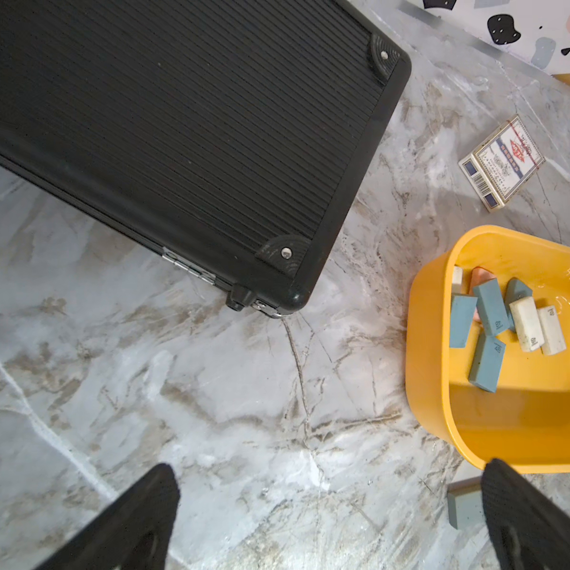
range to the black case at 200,119 from gripper tips: 18.1 centimetres
the grey eraser at 466,503 distance (gripper tips): 23.1 centimetres
the box at 504,161 horizontal side vs hand: Right
